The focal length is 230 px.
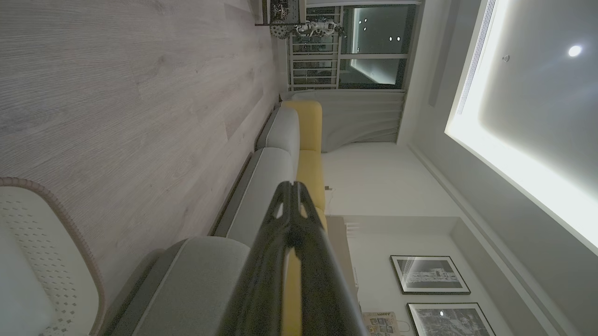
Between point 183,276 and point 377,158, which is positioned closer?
point 183,276

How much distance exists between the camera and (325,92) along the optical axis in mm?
3670

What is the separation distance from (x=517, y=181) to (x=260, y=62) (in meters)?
2.81

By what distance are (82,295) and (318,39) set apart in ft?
12.83

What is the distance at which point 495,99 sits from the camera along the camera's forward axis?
2.58 metres

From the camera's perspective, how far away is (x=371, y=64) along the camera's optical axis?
12.426 ft

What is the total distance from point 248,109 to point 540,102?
9.064 ft

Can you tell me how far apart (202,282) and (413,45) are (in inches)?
161.61

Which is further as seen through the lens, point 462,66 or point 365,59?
point 365,59

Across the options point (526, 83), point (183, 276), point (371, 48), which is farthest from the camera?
point (371, 48)

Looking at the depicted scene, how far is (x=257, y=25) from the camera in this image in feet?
6.69

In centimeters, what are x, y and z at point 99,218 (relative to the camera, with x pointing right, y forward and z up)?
(-47.3, 52.9, -14.2)

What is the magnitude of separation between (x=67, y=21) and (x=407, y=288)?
2.65m

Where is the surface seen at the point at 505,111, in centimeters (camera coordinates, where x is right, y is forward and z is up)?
(232.7, 245.4, 53.4)

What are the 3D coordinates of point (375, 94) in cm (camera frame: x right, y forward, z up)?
(127.4, 369.5, 106.7)

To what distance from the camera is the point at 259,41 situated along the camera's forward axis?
2194 mm

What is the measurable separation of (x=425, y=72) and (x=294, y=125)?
2519 millimetres

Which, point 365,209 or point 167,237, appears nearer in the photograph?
point 167,237

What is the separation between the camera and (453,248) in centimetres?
247.3

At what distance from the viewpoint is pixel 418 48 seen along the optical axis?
11.060ft

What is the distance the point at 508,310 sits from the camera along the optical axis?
1829 mm

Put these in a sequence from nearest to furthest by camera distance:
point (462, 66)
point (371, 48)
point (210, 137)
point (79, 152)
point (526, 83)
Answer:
point (79, 152) → point (210, 137) → point (526, 83) → point (462, 66) → point (371, 48)

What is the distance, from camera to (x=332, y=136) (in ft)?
12.52
